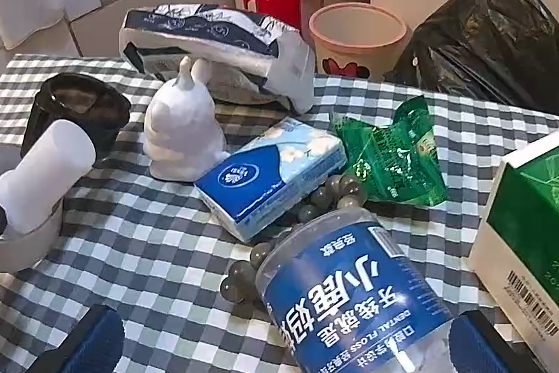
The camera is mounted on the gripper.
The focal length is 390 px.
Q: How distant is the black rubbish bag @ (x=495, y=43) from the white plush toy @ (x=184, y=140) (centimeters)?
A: Somewhere around 61 cm.
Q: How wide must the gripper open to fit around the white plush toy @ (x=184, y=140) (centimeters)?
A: Somewhere near 4 cm.
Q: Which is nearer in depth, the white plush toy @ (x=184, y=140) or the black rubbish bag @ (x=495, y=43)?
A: Pretty sure it's the white plush toy.
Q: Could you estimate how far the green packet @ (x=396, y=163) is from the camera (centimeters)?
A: Its depth is about 20 cm.
